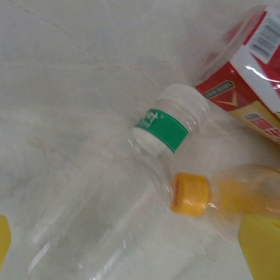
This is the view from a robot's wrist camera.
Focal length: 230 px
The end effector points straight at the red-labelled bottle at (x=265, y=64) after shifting 0.095m right and 0.052m up.
